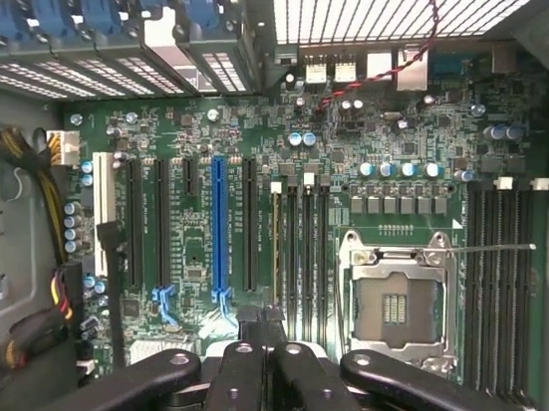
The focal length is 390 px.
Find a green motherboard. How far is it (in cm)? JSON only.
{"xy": [250, 200], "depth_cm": 26.1}
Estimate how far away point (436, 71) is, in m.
0.243
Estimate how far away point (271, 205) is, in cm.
26.5
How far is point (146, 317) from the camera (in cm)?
28.2
